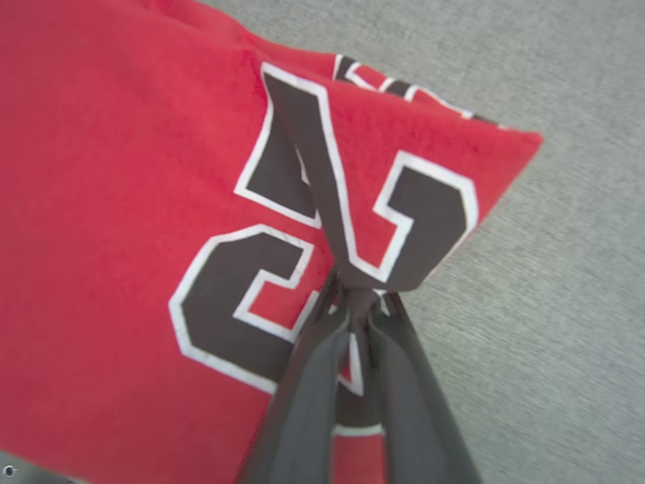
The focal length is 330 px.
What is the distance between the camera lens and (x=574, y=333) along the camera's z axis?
115mm

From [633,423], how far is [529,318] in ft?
0.20

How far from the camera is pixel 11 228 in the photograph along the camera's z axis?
10.6 centimetres

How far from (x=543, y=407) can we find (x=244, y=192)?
0.429 ft

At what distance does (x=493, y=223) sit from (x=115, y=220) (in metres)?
0.13

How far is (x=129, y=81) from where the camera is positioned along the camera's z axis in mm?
104

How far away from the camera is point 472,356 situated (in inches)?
4.51

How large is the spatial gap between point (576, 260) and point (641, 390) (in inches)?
2.24

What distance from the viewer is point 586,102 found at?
0.12m

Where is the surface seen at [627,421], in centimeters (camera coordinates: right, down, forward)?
(11.6, 6.8, 11.4)

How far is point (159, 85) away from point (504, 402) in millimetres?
157

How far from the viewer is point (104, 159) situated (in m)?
0.10

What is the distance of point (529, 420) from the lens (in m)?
0.12

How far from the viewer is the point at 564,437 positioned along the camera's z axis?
115 mm

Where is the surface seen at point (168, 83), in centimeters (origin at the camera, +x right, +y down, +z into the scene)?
(-4.7, -4.8, 10.2)

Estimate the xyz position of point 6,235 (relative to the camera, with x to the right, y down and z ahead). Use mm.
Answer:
(-99, -2, 106)

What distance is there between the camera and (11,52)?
10.6 centimetres

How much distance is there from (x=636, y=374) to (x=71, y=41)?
0.23m
